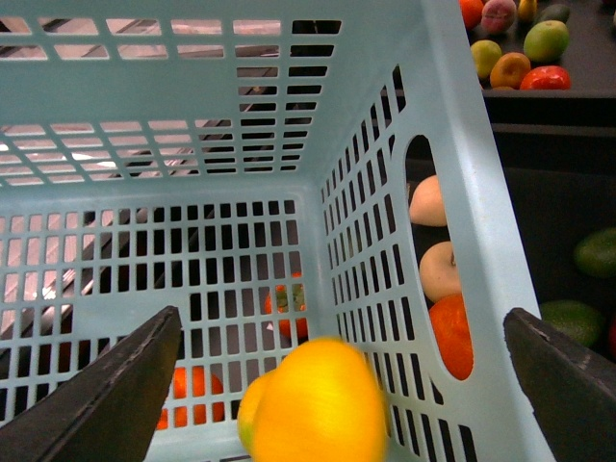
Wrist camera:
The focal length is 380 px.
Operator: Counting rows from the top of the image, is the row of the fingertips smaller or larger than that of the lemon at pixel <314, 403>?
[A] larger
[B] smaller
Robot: B
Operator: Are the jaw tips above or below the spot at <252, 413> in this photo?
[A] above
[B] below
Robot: A
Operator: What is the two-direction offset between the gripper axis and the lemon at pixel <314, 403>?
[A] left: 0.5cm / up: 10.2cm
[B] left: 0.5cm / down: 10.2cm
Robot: B
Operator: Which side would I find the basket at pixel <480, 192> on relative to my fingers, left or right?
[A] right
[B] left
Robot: A
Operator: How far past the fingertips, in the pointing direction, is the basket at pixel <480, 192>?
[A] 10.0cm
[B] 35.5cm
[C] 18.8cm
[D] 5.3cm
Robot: D
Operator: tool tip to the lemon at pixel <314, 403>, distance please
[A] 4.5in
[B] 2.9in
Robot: A
